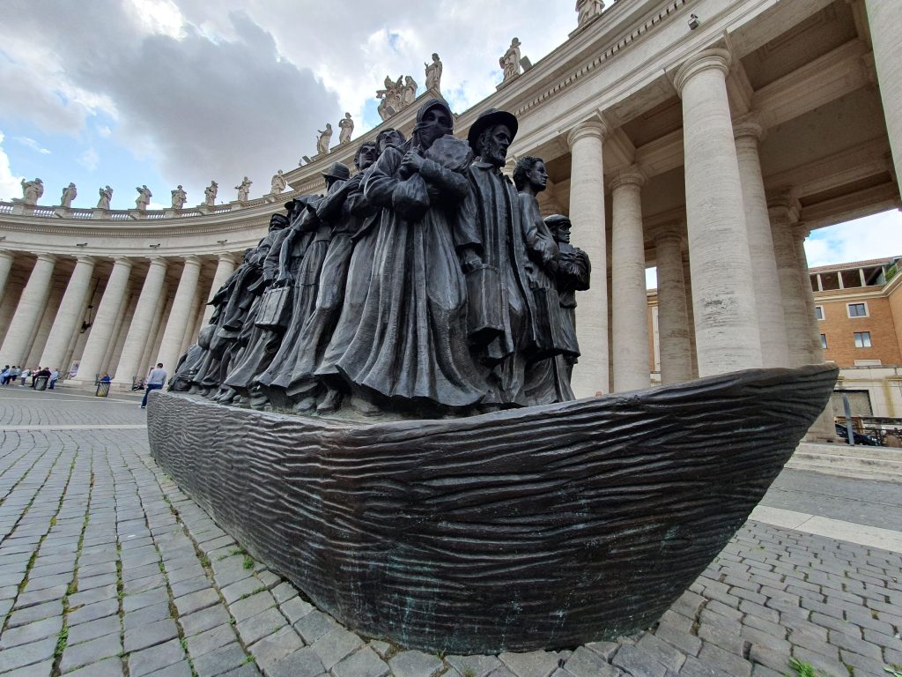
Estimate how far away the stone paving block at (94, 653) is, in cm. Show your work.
Edge pixels: (60, 665), (121, 664)
Physical size ~ 23.6 cm
Size in the image = sqrt((121 - 60)**2 + (665 - 664)**2) = 61 px
Focal length ~ 360 px
Depth = focal length * physical size / size in the image = 360 * 23.6 / 61 = 139.3 cm
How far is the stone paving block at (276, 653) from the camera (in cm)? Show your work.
Edge pixels: (258, 665), (297, 635)
Physical size ~ 19.8 cm
Size in the image = sqrt((297 - 258)**2 + (665 - 635)**2) = 49 px
Depth = focal length * physical size / size in the image = 360 * 19.8 / 49 = 145.5 cm
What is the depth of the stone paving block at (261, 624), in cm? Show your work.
Edge pixels: (239, 635), (282, 615)
Physical size ~ 20.5 cm
Size in the image = sqrt((282 - 239)**2 + (635 - 615)**2) = 47 px
Depth = focal length * physical size / size in the image = 360 * 20.5 / 47 = 157.0 cm
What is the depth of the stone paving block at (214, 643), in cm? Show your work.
Edge pixels: (188, 650), (235, 635)
Physical size ~ 20.1 cm
Size in the image = sqrt((235 - 188)**2 + (650 - 635)**2) = 49 px
Depth = focal length * physical size / size in the image = 360 * 20.1 / 49 = 147.7 cm
